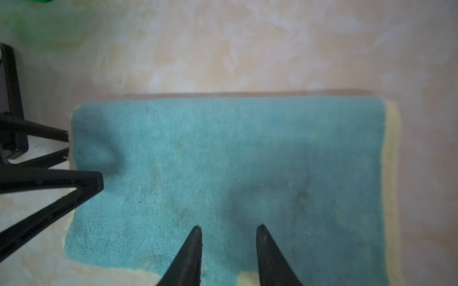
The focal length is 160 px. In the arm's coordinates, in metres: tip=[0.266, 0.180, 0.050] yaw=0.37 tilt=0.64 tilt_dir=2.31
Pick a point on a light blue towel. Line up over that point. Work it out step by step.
Light blue towel: at (228, 165)
Going straight down, the gripper lands at: (236, 218)
Error right in the image ≈ -0.005 m
Error up in the image ≈ 0.039 m
Image right, in the arm's axes = (cos(yaw), sin(yaw)) = (cos(0.37), sin(0.37)) = (0.932, 0.362)
Image up, in the arm's axes = (-sin(yaw), cos(yaw)) = (-0.362, 0.932)
Move = error right × image right + error up × image up = -0.005 × (0.932, 0.362) + 0.039 × (-0.362, 0.932) = (-0.019, 0.035) m
New position = tip + move = (0.266, 0.180) + (-0.019, 0.035) = (0.247, 0.215) m
Distance to move = √((-0.019)² + 0.035²) = 0.040 m
Lined up to begin with (within 0.02 m)? 0.040 ≥ 0.02, so no
